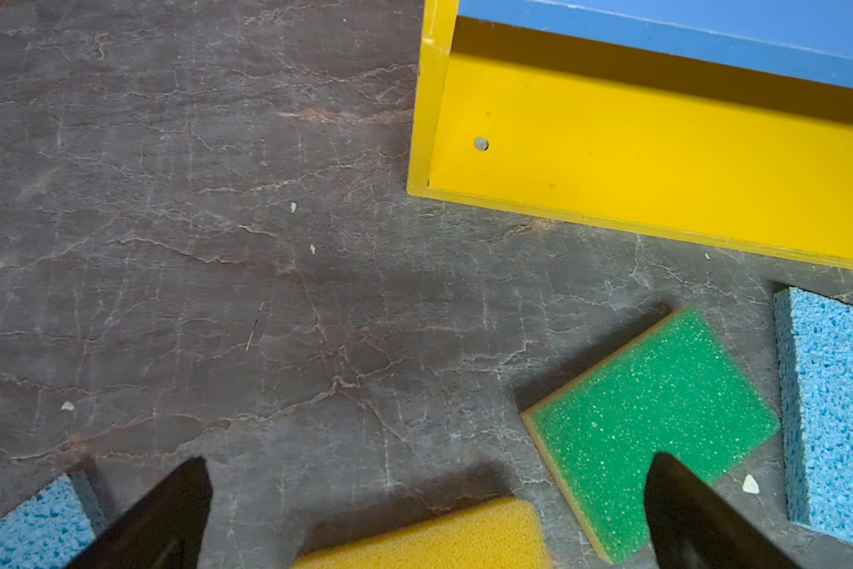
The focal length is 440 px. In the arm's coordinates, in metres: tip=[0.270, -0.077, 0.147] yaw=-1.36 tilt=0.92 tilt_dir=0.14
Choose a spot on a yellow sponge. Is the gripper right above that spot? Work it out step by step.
Yellow sponge: pixel (422, 566)
Spot straight below the gripper: (397, 470)
Error right in the picture ≈ 0.010 m
Error up in the picture ≈ -0.033 m
Picture right, in the arm's axes = (cos(yaw), sin(yaw)) = (cos(-1.36), sin(-1.36)) = (0.209, -0.978)
Picture up, in the arm's axes = (-sin(yaw), cos(yaw)) = (0.978, 0.209)
Move = error right × picture right + error up × picture up = 0.010 × (0.209, -0.978) + (-0.033) × (0.978, 0.209) = (-0.030, -0.017) m
Goal = tip + move = (0.270, -0.077) + (-0.030, -0.017) = (0.240, -0.094) m
Distance to move = √((-0.030)² + (-0.017)²) = 0.034 m
Lined up (within 0.02 m)? 0.034 ≥ 0.02, so no
